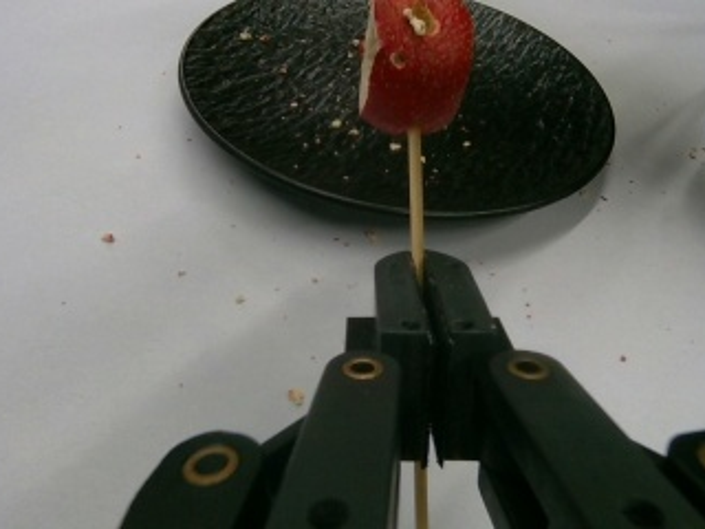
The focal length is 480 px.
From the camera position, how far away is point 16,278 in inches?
6.36

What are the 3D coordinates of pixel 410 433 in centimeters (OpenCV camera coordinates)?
(1.0, 2.8, 7.9)

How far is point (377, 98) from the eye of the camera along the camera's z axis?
0.315 feet

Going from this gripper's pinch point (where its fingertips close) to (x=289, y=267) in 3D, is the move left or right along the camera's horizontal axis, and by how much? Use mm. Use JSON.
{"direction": "left", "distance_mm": 37}

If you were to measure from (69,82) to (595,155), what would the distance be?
0.824ft

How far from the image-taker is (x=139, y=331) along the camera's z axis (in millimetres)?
153

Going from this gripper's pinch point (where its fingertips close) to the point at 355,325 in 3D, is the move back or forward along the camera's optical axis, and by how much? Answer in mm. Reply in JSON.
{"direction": "back", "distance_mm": 21}

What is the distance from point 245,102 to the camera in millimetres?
214

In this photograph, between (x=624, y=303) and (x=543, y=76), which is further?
(x=543, y=76)

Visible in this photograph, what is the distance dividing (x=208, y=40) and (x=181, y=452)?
8.83 inches

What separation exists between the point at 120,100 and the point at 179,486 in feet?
0.740

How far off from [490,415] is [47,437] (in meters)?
0.121

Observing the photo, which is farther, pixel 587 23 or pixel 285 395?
pixel 587 23

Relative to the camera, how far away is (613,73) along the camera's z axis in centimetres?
30.4

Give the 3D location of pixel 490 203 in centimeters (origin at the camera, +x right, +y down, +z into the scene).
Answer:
(5.2, -2.3, 17.7)

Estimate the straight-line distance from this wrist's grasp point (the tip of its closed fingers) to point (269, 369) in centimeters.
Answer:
6.0

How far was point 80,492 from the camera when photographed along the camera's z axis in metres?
0.122

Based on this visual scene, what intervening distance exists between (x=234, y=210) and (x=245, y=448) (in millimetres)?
143

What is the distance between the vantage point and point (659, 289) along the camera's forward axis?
18.6cm

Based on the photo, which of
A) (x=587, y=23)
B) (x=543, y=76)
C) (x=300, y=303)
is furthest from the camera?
(x=587, y=23)

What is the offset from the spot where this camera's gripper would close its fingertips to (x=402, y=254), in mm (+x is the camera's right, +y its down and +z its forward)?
(-2, -9, 0)

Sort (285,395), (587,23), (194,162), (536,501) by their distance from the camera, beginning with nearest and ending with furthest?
(536,501) < (285,395) < (194,162) < (587,23)

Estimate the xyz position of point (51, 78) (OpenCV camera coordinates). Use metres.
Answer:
(-0.149, -0.092, 0.238)

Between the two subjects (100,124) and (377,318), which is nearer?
(377,318)

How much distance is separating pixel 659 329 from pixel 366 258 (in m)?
0.112

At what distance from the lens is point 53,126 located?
215 mm

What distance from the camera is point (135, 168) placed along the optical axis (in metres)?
0.202
